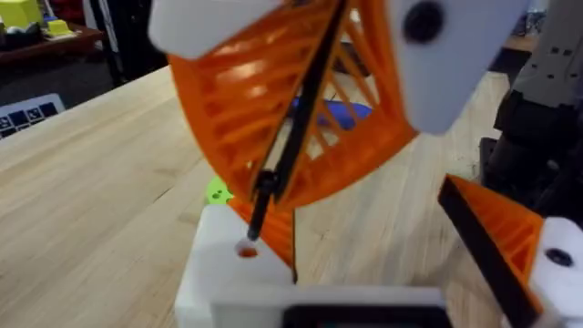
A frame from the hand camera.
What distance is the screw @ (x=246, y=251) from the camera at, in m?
0.136 metres
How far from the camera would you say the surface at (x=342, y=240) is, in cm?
37.2 centimetres
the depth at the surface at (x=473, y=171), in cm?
48.6 centimetres
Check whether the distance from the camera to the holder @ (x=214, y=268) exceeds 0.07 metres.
Yes
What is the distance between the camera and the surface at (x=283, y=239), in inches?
6.0 inches
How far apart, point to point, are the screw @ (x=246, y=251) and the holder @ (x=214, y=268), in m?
0.016 metres
